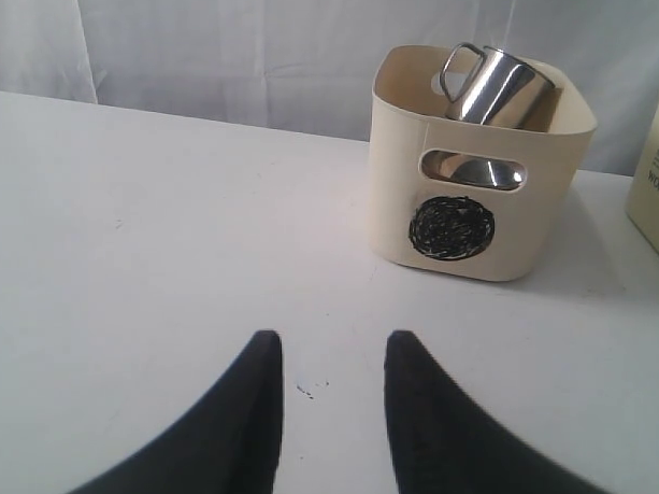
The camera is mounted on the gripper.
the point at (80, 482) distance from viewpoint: 28cm
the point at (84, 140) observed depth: 65cm
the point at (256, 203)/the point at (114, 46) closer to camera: the point at (256, 203)
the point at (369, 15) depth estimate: 68cm
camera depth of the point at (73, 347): 36cm
